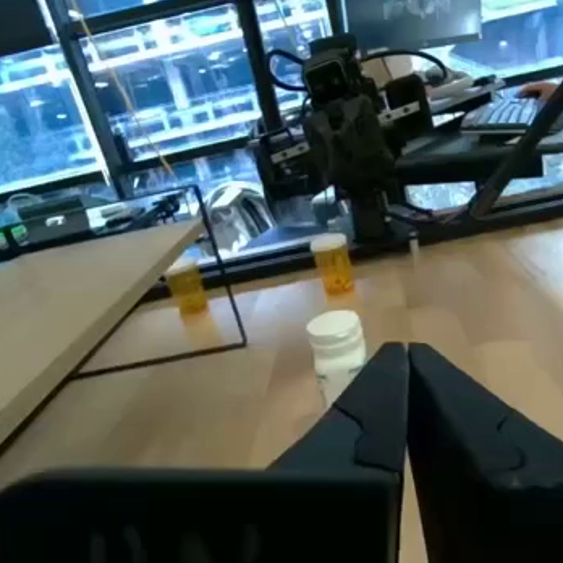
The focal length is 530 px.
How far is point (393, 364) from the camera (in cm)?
9.2
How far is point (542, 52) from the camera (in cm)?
252.1
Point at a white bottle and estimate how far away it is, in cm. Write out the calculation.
Pixel: (334, 327)
Endpoints: (315, 361), (364, 351)
Apparent span = sqrt((364 - 315)**2 + (361 - 351)**2) = 50 px
Physical span ~ 3.9 cm
Distance from the camera = focal length * physical span / apparent span = 530 * 3.9 / 50 = 41.3 cm
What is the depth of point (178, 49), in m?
2.637
